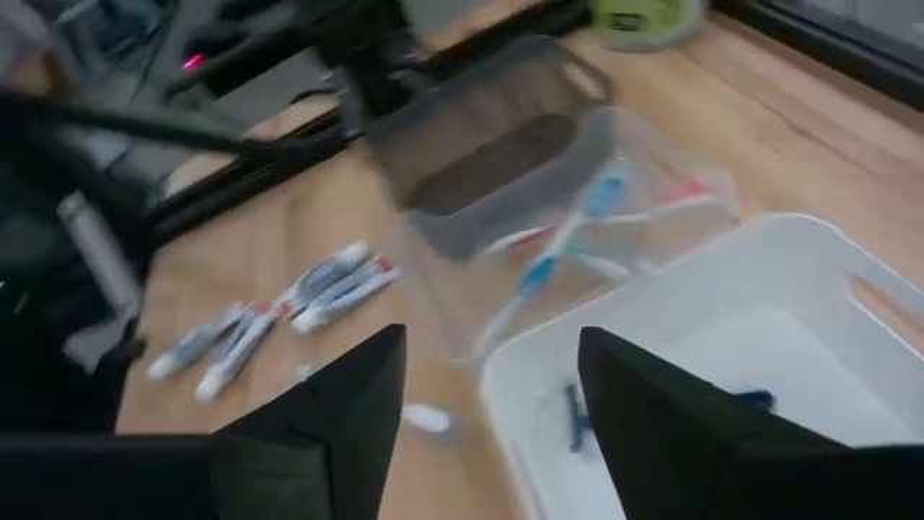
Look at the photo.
Work out how far the white tray at [748, 315] is from the camera's viewpoint. [inches]
11.1 inches
What direction, left or right, puts the gripper in line with the white tray at [748, 315]?
right
